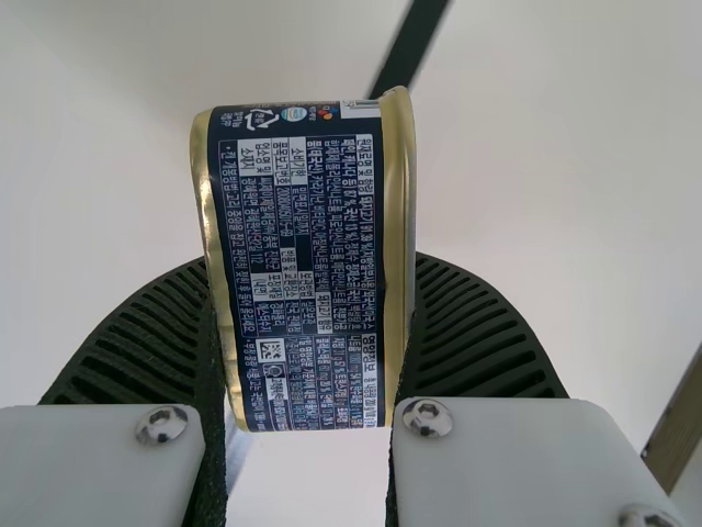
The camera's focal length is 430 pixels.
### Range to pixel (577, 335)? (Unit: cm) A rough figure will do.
30 cm

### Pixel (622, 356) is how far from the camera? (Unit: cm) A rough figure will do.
32 cm

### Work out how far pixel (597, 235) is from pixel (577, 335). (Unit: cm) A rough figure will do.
7 cm

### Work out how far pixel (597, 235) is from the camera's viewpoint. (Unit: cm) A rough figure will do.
29 cm

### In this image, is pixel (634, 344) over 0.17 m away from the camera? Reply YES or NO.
YES

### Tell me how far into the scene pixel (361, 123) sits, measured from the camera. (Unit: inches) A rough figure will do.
3 in

